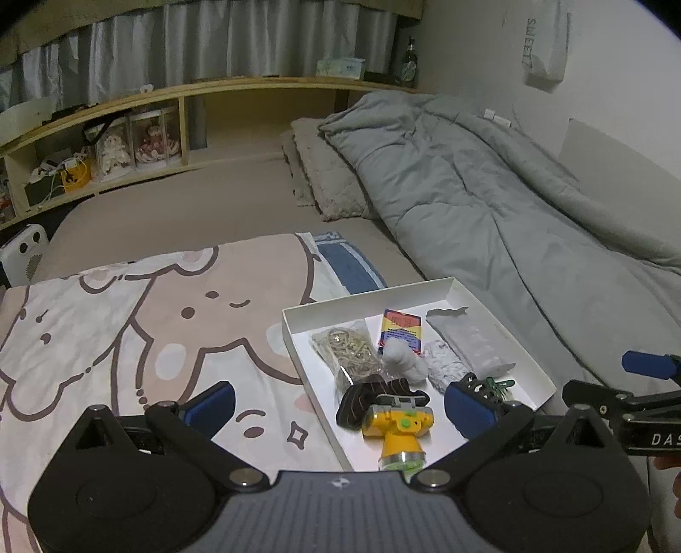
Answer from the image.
Relative to the camera, is the surface at (414, 199) farther off than the surface at (107, 383)? Yes
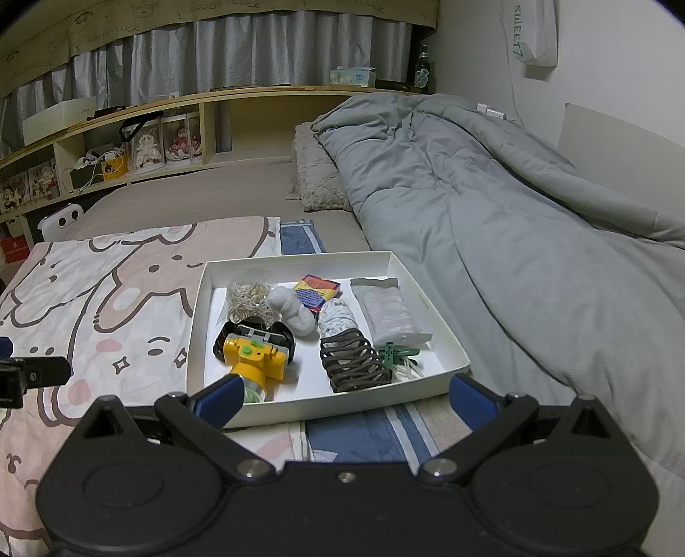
Relative to the camera, is the surface at (120, 246) farther off than the surface at (92, 307)? Yes
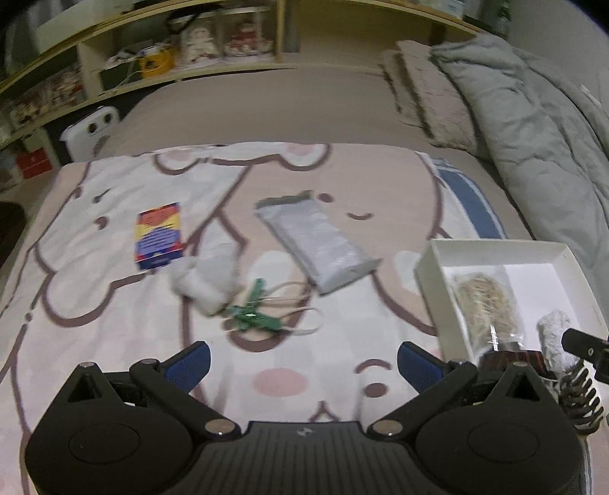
Relative to the camera, is the surface at (104, 76) farther off than the surface at (110, 382)? Yes
